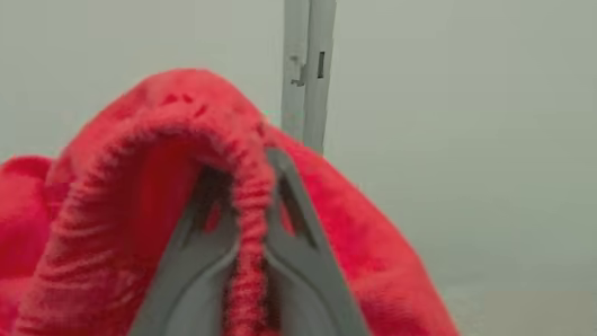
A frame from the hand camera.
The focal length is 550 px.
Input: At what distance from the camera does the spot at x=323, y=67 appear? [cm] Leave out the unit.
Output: 67.3
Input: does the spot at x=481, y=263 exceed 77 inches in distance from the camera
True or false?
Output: false
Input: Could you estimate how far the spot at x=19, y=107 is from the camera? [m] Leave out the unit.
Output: 0.539
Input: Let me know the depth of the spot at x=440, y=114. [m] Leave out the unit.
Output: 0.763
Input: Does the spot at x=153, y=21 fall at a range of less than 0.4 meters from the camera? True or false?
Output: false
